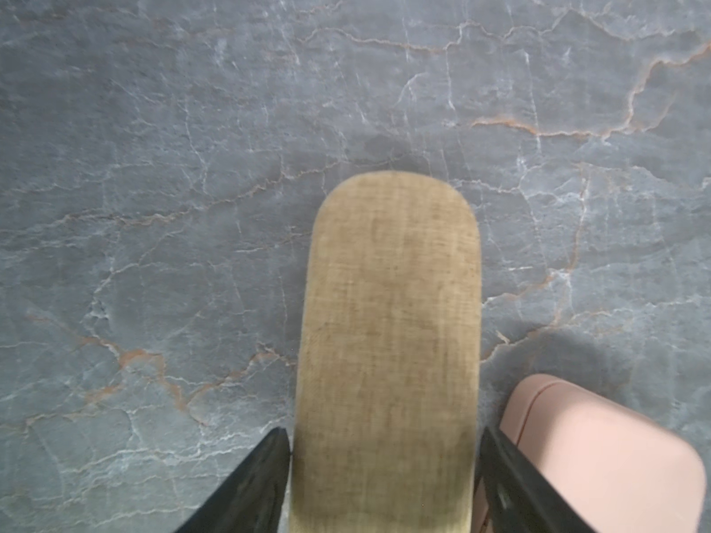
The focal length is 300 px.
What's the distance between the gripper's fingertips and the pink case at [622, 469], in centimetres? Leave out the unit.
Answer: 8.7
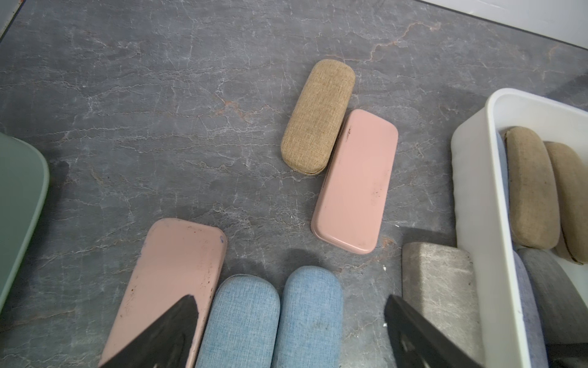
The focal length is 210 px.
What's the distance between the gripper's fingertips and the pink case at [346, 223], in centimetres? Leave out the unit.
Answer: 13.7
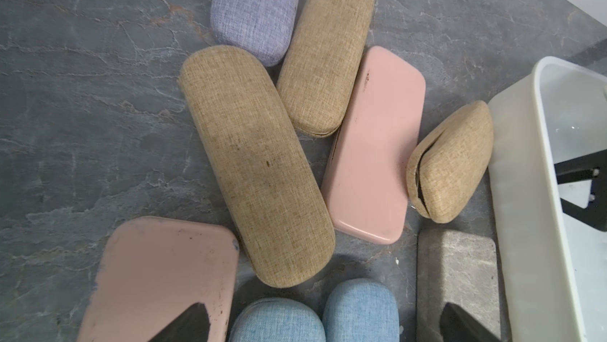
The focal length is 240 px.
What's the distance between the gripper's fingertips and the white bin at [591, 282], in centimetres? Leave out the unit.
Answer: 43.1
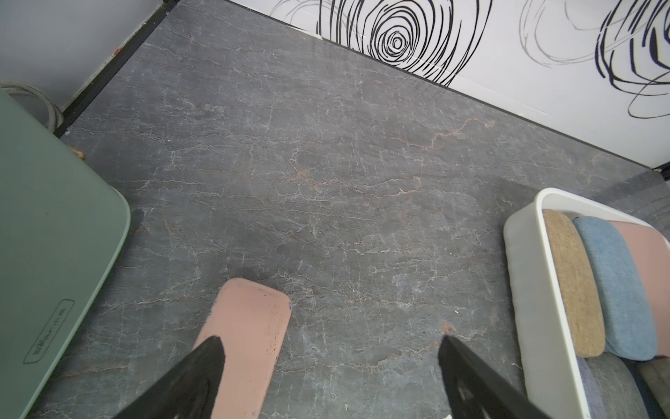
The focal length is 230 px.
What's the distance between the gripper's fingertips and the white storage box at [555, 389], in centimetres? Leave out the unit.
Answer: 27.5
